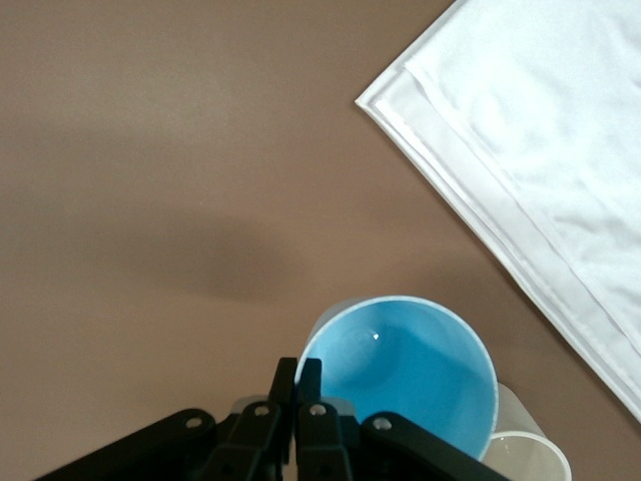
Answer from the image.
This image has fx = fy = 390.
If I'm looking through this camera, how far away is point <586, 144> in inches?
Around 11.3 inches.
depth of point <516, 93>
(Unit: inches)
Around 11.1 inches.
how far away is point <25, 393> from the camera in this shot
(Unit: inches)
Around 13.9 inches.
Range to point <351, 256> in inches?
Around 12.5 inches.
